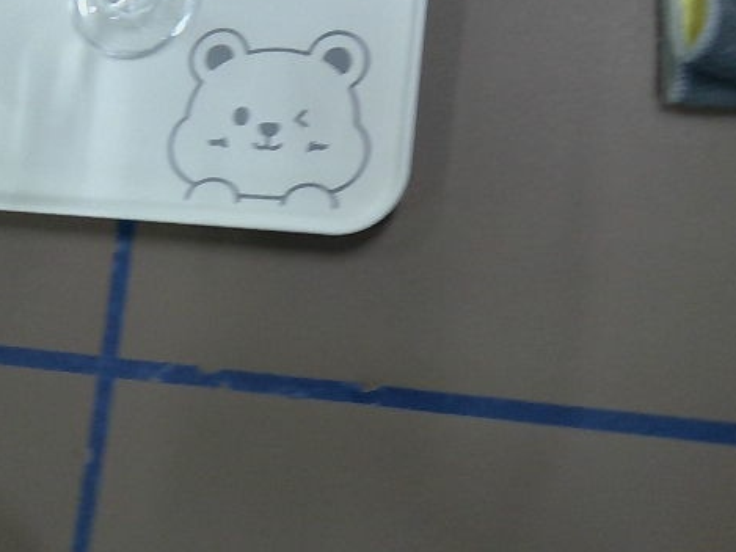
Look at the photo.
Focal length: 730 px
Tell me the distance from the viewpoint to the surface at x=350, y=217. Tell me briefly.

The camera is separated from the surface at x=350, y=217 by 0.350 m.

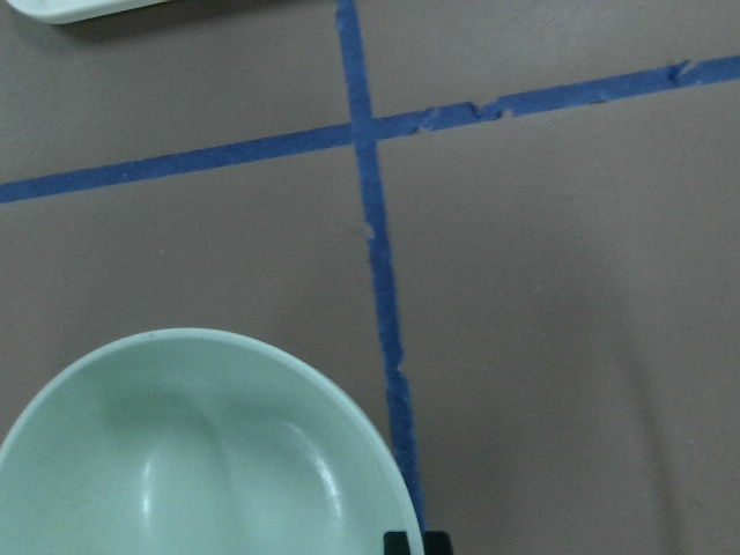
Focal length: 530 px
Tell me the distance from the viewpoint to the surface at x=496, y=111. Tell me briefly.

The camera is separated from the surface at x=496, y=111 by 0.225 m.

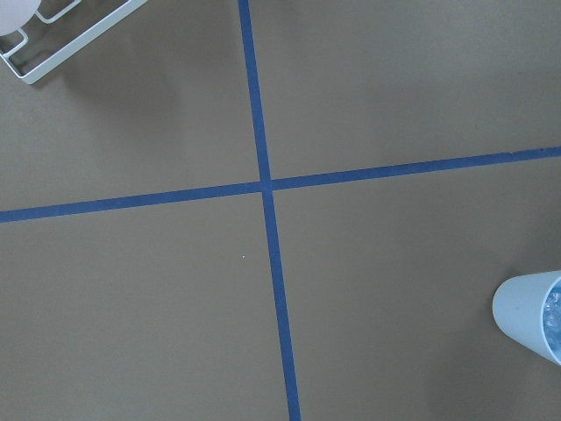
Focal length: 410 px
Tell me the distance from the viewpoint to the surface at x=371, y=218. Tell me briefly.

The camera is separated from the surface at x=371, y=218 by 0.376 m.

